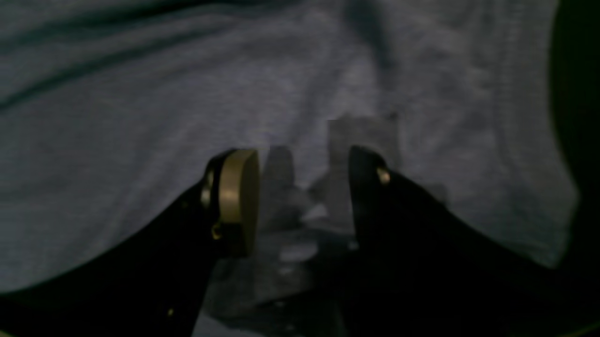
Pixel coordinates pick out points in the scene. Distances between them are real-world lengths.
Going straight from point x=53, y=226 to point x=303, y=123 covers 16.2 centimeters.
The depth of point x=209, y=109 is 15.5 centimeters.
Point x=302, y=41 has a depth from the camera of 15.6 centimeters.
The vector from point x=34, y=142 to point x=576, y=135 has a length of 32.3 centimeters.
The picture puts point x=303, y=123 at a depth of 15.2 centimeters.
